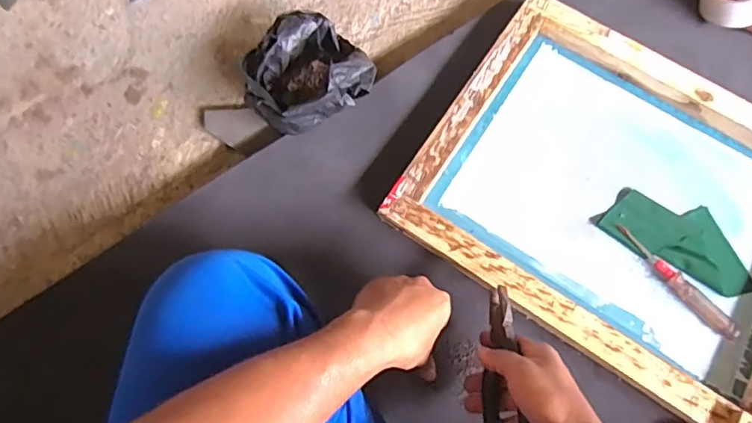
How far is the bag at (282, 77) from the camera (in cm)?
69.7
